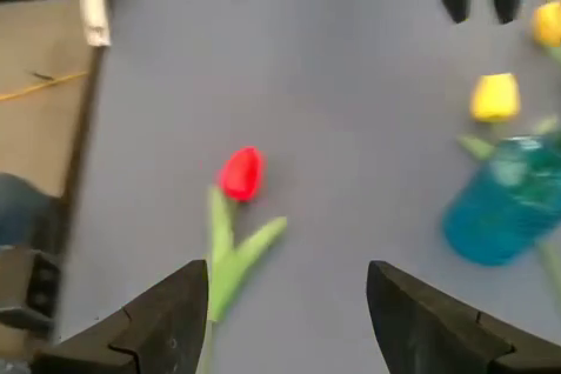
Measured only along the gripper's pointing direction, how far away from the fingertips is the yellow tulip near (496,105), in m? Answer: 0.269
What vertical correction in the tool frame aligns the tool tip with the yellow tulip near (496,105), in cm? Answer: up 2.6
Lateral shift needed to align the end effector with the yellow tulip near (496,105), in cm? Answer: right 21.4
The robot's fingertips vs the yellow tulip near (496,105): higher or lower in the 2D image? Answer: lower
